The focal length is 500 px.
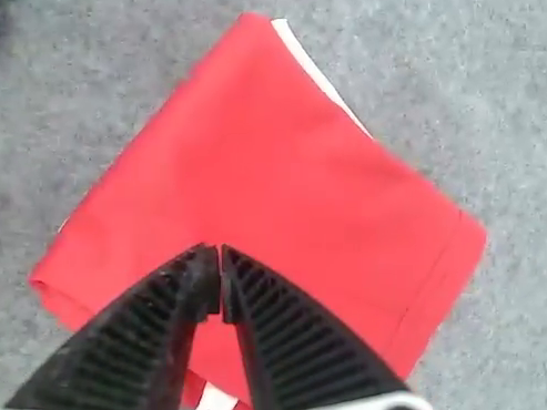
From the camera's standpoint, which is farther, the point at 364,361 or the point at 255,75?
the point at 255,75

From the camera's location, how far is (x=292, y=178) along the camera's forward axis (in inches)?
9.46

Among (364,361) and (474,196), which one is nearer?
(364,361)

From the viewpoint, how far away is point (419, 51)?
0.29 meters

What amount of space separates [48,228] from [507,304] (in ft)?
0.96

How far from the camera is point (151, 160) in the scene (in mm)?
199

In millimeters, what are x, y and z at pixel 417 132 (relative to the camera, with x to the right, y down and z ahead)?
(84, -42, 296)

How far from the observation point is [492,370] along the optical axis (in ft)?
1.15

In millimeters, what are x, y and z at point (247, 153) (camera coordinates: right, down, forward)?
(-11, -23, 223)

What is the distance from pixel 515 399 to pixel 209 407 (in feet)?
0.80

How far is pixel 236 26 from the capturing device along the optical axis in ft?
0.71

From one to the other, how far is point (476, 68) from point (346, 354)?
26.3 cm

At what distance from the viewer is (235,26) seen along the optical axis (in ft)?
0.71

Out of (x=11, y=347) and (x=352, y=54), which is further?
(x=352, y=54)

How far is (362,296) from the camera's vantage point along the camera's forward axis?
0.836 feet

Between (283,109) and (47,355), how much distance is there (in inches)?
6.09

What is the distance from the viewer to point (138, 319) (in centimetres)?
10.2
